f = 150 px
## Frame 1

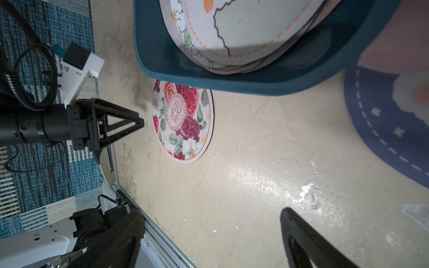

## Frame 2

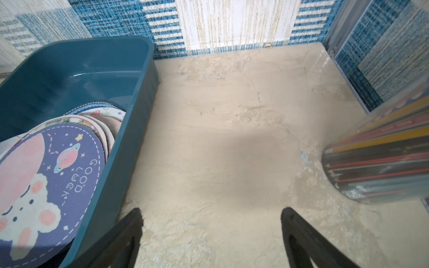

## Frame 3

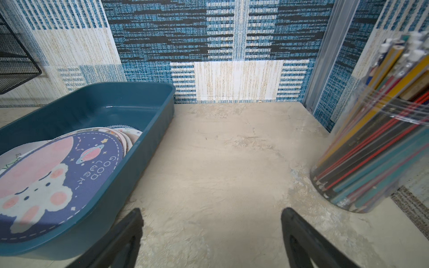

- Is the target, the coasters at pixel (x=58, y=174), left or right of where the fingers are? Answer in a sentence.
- I'm going with left.
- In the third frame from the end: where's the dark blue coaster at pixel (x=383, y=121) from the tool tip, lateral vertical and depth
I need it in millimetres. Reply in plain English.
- 135 mm right, 43 mm up and 49 mm forward from the fingertips.
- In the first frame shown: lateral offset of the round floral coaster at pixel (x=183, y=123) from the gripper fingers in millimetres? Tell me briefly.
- Maybe 55 mm left.
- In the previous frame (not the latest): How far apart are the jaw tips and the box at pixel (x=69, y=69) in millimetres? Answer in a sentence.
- The gap is 439 mm.
